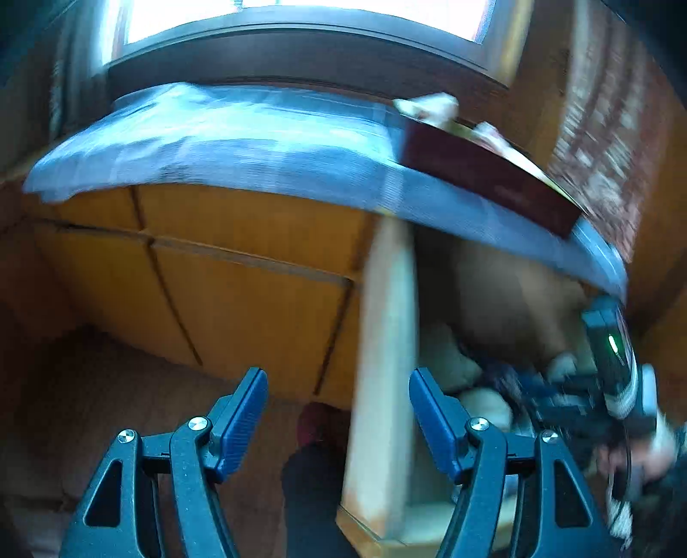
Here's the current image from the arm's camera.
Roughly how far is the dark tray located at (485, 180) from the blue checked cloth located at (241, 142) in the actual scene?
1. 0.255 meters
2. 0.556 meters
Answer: 1. 0.255 meters
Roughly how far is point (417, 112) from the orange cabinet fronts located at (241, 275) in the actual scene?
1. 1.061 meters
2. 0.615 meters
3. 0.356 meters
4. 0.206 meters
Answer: 3. 0.356 meters
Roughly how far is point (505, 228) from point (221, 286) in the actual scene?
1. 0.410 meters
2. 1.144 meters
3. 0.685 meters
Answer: 1. 0.410 meters
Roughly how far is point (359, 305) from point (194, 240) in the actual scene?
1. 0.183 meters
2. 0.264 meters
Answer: 2. 0.264 meters
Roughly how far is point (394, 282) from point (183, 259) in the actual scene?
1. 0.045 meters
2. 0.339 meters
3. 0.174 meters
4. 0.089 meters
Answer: 2. 0.339 meters
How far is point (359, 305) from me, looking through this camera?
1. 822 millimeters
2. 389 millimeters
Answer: 2. 389 millimeters
